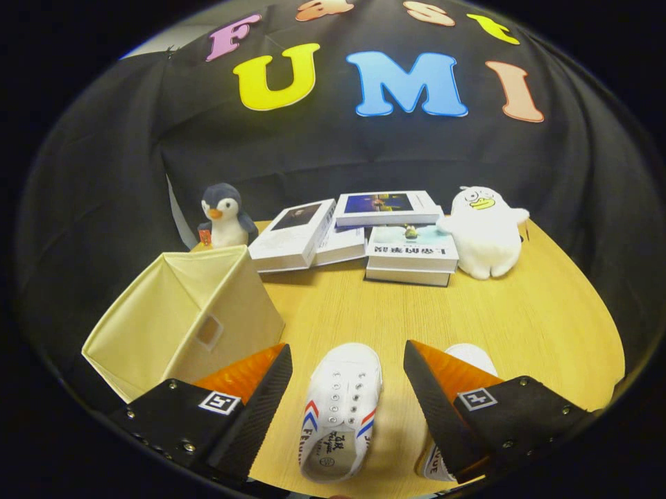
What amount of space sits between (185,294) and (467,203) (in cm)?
57.1

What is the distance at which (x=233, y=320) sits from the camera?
230 mm

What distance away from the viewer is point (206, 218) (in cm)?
95.5

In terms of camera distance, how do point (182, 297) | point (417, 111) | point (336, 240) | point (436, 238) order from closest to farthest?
point (182, 297) < point (436, 238) < point (336, 240) < point (417, 111)

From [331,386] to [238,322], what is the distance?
0.445ft

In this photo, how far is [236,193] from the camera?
50.9 cm

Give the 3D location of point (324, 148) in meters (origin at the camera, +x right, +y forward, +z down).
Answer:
(-0.034, 0.701, -0.391)

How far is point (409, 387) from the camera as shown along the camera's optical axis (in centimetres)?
23.1

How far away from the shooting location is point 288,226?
53.6 cm

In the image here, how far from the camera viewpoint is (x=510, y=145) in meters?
0.494

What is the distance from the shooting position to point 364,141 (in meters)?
0.660

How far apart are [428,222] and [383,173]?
0.337m

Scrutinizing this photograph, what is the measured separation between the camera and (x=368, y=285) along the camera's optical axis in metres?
0.419

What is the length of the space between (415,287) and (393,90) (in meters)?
0.660

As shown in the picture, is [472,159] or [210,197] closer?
[210,197]

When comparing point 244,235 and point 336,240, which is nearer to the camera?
point 336,240

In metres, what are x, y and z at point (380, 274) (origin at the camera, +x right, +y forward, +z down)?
(0.089, 0.418, 0.054)
